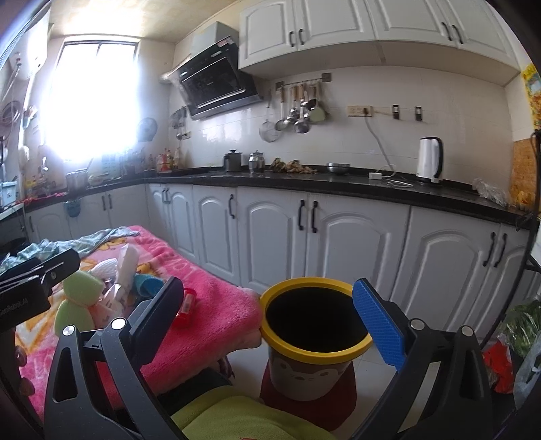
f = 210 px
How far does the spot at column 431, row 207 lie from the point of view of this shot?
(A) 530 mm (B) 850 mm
A
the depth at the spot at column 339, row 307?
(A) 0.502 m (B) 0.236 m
A
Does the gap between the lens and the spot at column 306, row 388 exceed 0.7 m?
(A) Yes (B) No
B
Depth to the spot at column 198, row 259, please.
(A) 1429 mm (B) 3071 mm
A
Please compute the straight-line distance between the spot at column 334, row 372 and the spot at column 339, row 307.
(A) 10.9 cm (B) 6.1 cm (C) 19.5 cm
C
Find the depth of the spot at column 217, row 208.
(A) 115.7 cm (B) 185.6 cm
A
